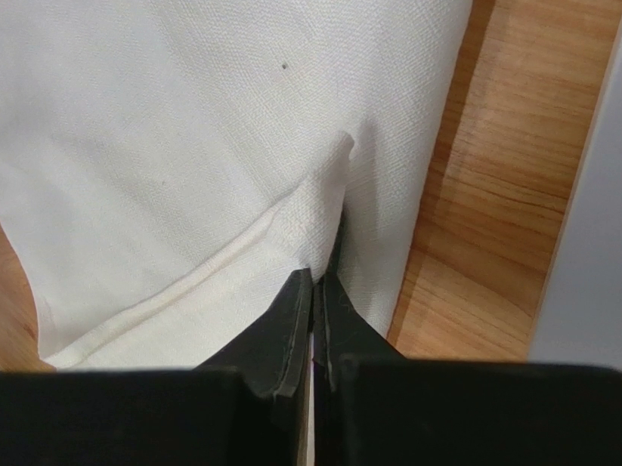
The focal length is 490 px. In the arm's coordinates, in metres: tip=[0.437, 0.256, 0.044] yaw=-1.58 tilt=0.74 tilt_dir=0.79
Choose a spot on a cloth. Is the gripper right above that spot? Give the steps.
Cloth: pixel (192, 100)
Going straight down, the gripper lands at: (334, 263)
Error right in the picture ≈ -0.064 m
Error up in the picture ≈ 0.046 m
Picture right, in the arm's axes = (cos(yaw), sin(yaw)) = (cos(-1.58), sin(-1.58)) = (-0.009, -1.000)
Picture up, in the arm's axes = (-sin(yaw), cos(yaw)) = (1.000, -0.009)
Move = error right × picture right + error up × picture up = -0.064 × (-0.009, -1.000) + 0.046 × (1.000, -0.009) = (0.047, 0.064) m
Target = tip + move = (0.437, 0.256) + (0.047, 0.064) = (0.484, 0.320) m
Length of the move = √(0.047² + 0.064²) = 0.079 m
Lined up (within 0.02 m)? 0.079 ≥ 0.02, so no
